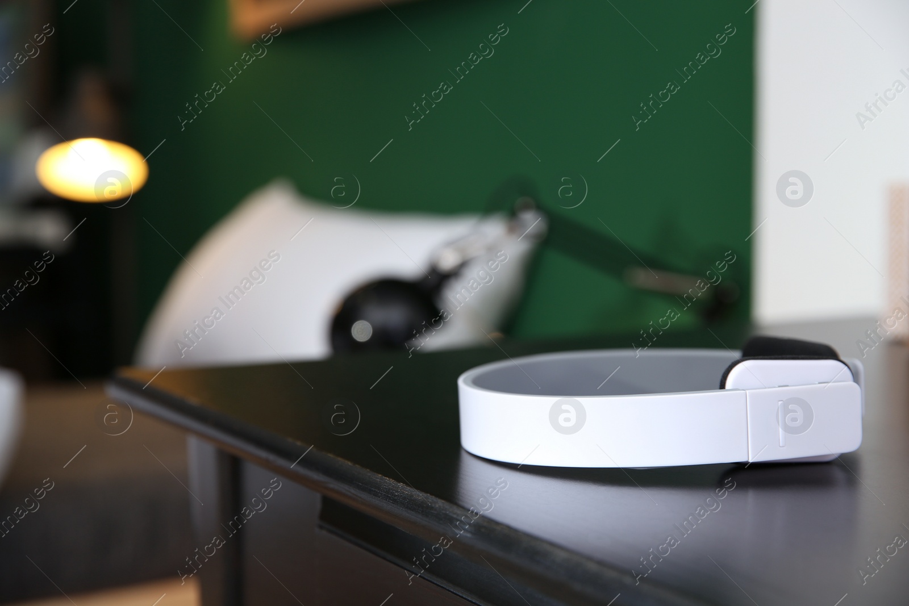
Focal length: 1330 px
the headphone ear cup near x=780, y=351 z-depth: 0.63 m
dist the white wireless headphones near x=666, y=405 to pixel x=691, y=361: 0.14 m
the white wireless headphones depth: 0.56 m
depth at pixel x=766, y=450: 0.57 m
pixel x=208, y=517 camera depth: 0.79 m
